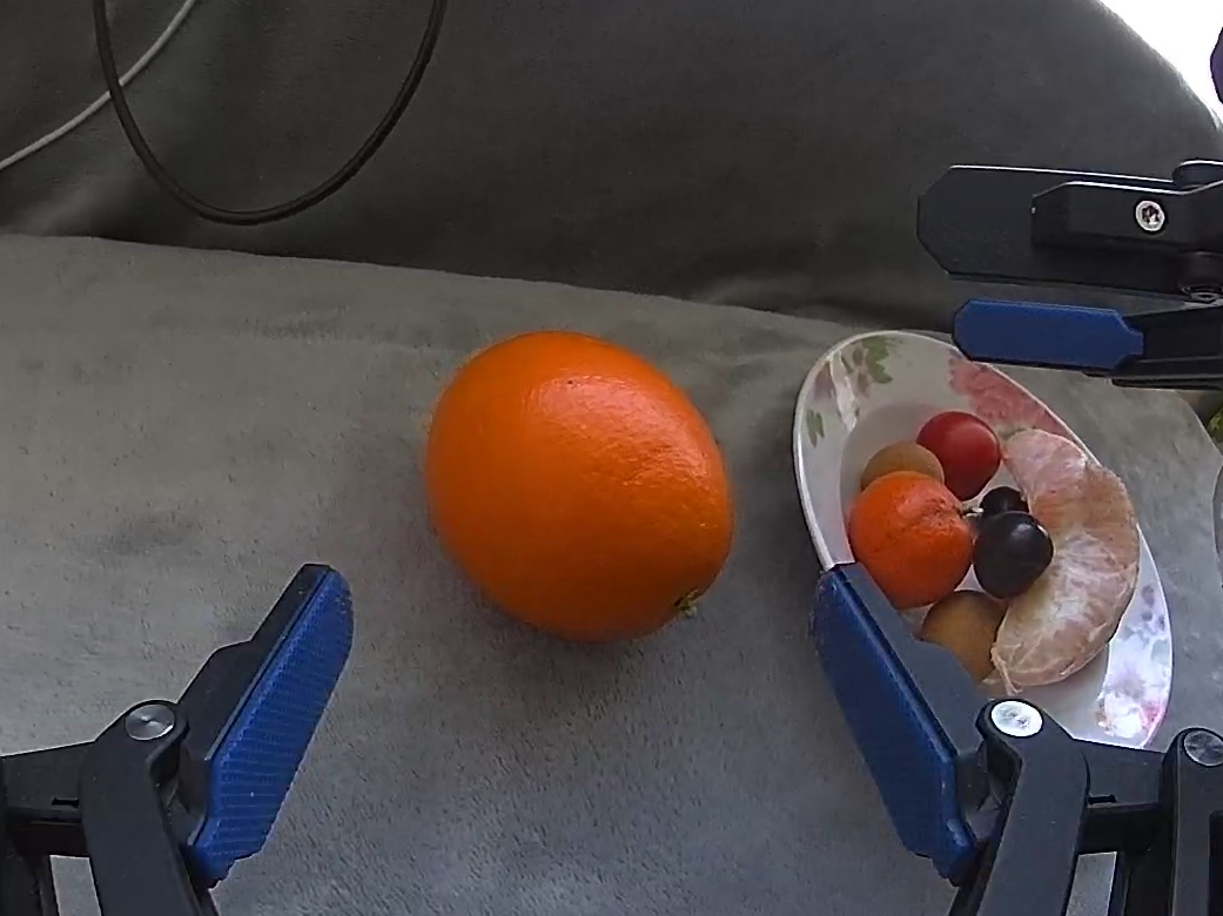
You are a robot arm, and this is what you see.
from the camera's view, the floral white plate seen at 867,397 is, relative to the peeled pomelo segment, on the left.
The side of the image the large orange seen at 573,477 must move toward to reach the floral white plate seen at 867,397 is the right.
Vertical direction in the photo, the peeled pomelo segment to the large orange seen at 573,477: up.
Pushing the large orange seen at 573,477 to the floral white plate seen at 867,397 moves it, in depth from the camera, farther
